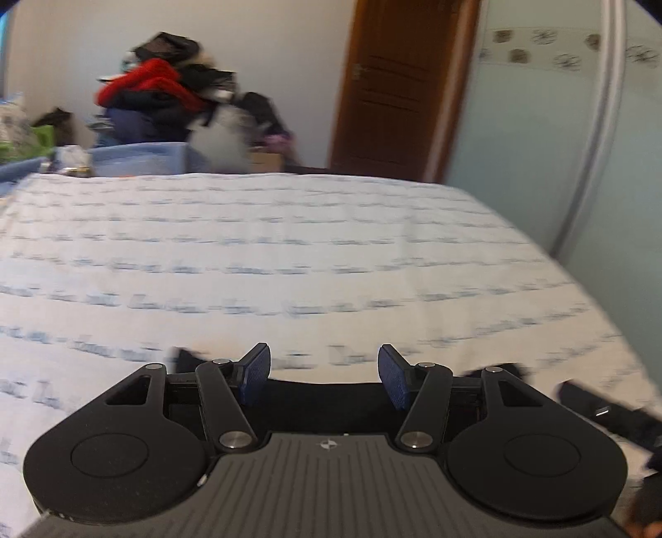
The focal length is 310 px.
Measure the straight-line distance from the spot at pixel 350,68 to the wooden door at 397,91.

0.43 m

